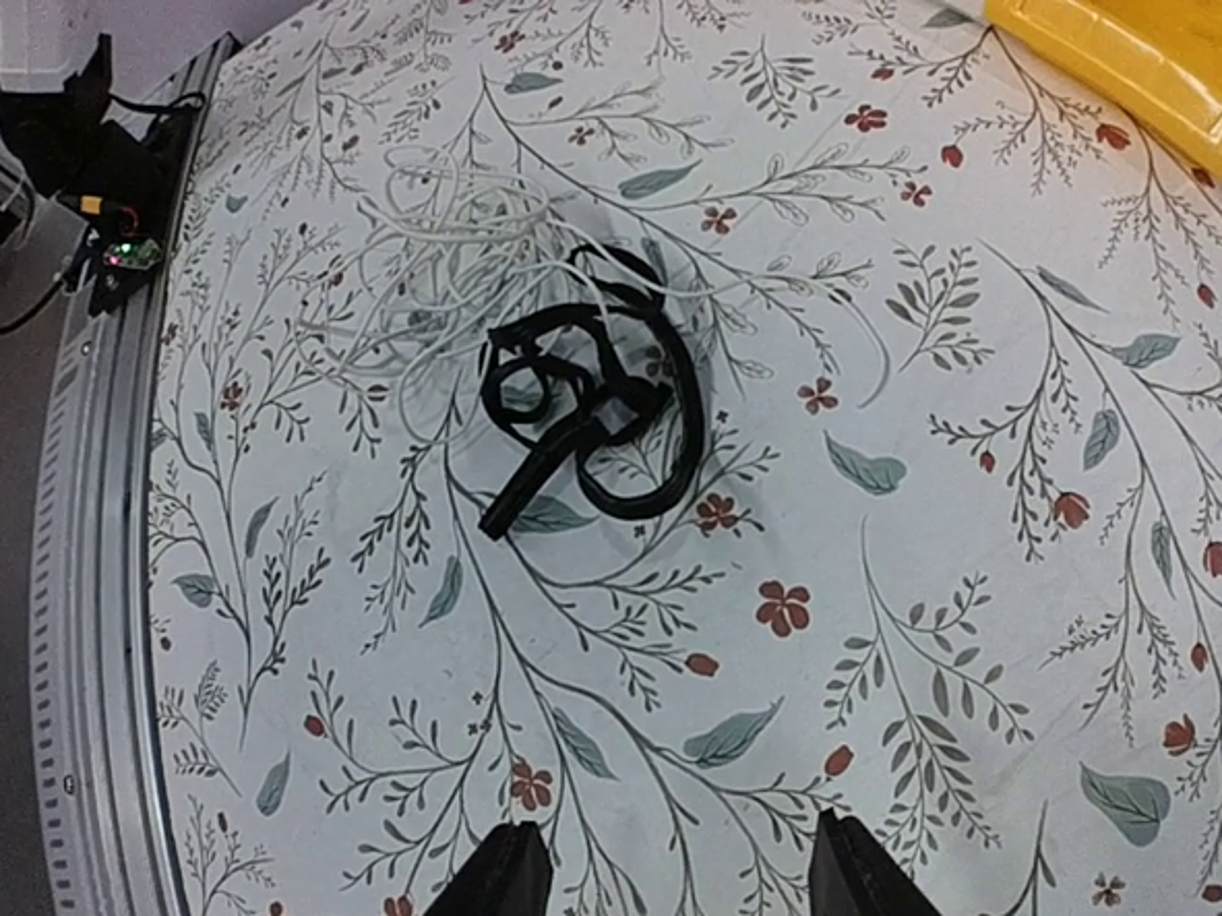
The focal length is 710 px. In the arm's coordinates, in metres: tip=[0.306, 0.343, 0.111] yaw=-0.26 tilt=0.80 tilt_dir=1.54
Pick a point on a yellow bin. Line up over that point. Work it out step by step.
Yellow bin: at (1214, 67)
Going straight down, the gripper lands at: (757, 788)
Gap right in the picture ~ 0.244 m
Gap up in the picture ~ 0.273 m
Picture right, in the arm's axes = (cos(yaw), sin(yaw)) = (cos(-0.26), sin(-0.26)) = (0.966, -0.257)
Picture up, in the arm's axes = (-sin(yaw), cos(yaw)) = (0.257, 0.966)
Move = gap right * picture right + gap up * picture up = 0.244 * (0.966, -0.257) + 0.273 * (0.257, 0.966) = (0.306, 0.201) m
Goal = tip + move = (0.306, 0.343) + (0.306, 0.201) = (0.612, 0.544) m
Distance to move = sqrt(0.306**2 + 0.201**2) = 0.366 m
Lined up before the move (within 0.02 m)? 0.366 >= 0.02, so no
